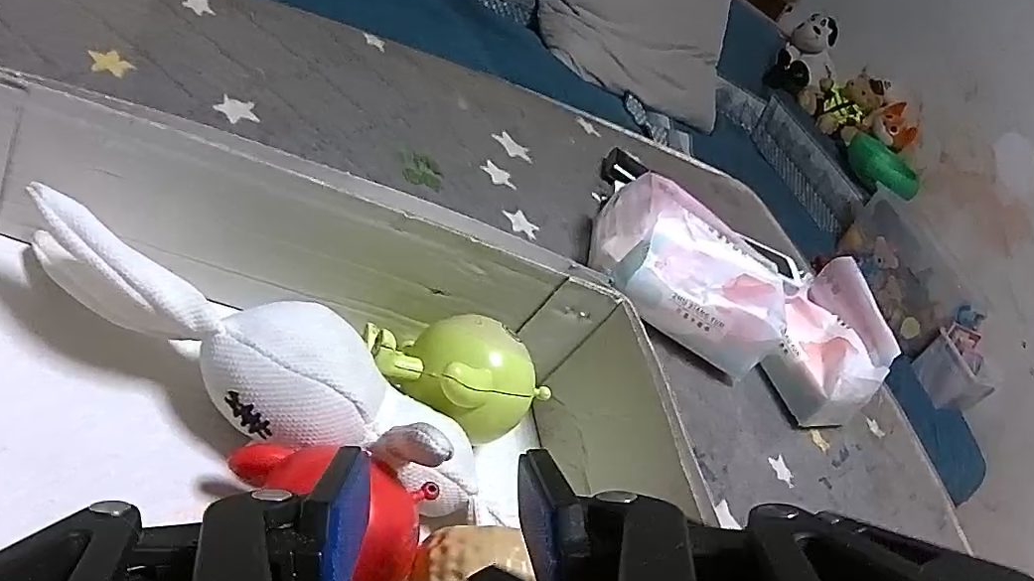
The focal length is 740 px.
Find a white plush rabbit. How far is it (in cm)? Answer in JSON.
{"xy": [289, 370], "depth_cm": 20.3}
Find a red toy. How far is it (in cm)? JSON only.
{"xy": [388, 545], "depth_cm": 18.4}
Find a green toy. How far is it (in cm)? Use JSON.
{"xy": [466, 366], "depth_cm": 24.5}
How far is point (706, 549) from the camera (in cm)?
9.1
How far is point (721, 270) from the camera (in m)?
0.403
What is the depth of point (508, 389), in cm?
24.9
